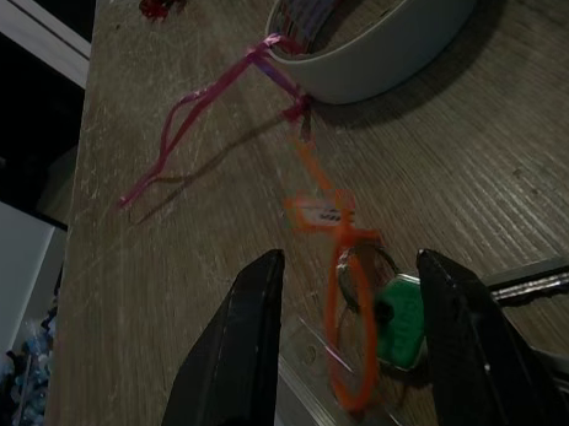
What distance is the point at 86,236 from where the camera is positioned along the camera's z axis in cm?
29.8

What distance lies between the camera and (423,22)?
0.513 feet

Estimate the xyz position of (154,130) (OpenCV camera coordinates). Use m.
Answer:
(-0.078, -0.050, 0.304)

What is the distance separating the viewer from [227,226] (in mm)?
203

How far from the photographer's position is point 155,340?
0.654 ft

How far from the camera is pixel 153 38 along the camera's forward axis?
0.399m

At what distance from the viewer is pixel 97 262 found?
270mm

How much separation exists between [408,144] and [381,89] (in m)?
0.029

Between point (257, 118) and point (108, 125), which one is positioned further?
point (108, 125)

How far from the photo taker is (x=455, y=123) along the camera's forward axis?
14.7 centimetres

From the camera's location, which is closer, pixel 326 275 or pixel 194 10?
pixel 326 275

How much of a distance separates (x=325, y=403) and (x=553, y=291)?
6.5 centimetres

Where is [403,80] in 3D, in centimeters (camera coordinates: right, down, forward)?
(4.2, -4.6, 17.1)

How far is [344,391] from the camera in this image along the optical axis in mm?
130

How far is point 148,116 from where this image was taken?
1.061 ft

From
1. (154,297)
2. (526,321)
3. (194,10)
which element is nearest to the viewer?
(526,321)

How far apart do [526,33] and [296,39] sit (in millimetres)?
102

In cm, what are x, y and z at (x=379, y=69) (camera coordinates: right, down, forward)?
(3.2, -4.9, 16.7)

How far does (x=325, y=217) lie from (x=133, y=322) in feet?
0.347

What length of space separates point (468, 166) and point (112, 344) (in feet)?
0.551

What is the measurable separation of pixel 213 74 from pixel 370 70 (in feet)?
0.460

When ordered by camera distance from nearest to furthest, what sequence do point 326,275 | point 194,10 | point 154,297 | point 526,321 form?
point 526,321 < point 326,275 < point 154,297 < point 194,10
